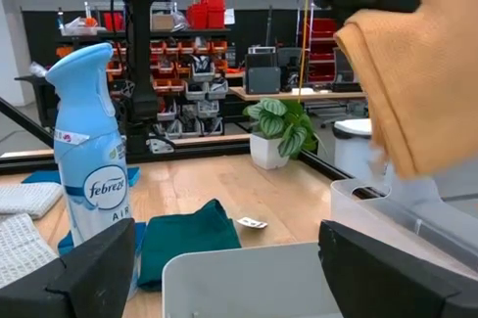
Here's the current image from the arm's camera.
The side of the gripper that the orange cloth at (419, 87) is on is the right.
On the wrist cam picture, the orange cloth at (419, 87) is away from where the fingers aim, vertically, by 33 mm up.
